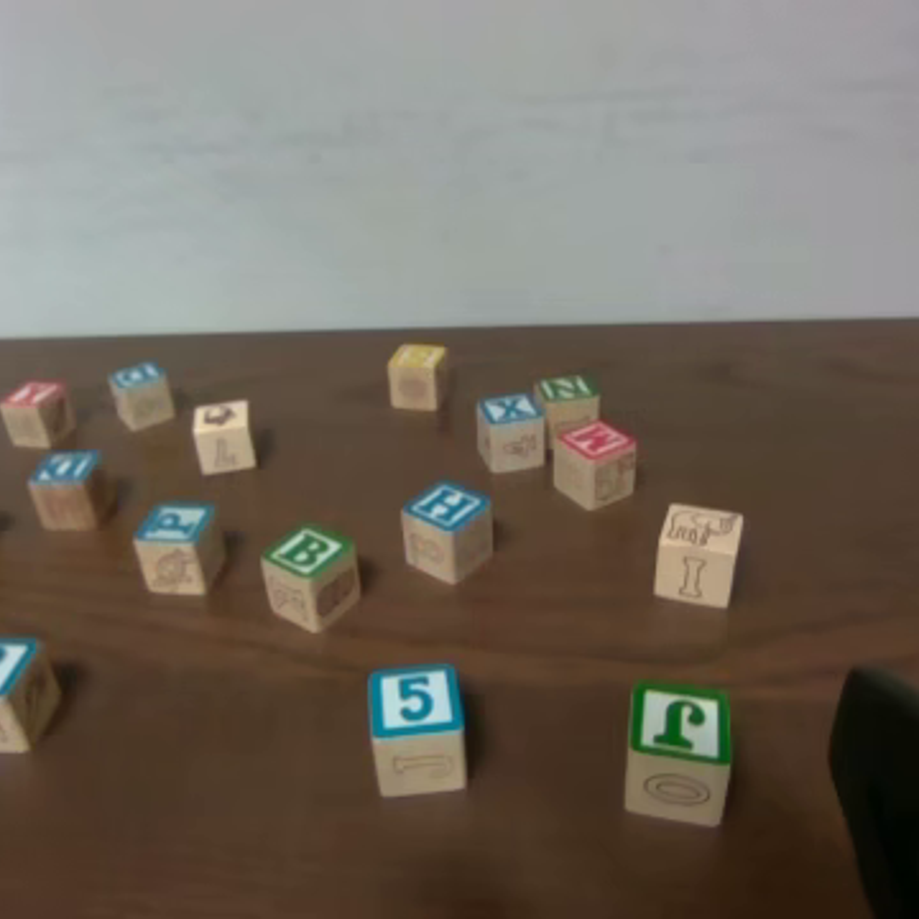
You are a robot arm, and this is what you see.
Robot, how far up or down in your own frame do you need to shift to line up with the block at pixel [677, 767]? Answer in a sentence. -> It's 120 millimetres down.
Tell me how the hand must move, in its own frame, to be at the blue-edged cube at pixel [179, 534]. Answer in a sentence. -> Go 99 millimetres to the left, 116 millimetres down and 251 millimetres forward.
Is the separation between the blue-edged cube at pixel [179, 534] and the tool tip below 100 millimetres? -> No.
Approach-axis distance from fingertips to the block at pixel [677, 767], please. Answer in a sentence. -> The block at pixel [677, 767] is 119 millimetres ahead.
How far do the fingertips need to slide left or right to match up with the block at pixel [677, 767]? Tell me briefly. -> Around 86 millimetres to the right.
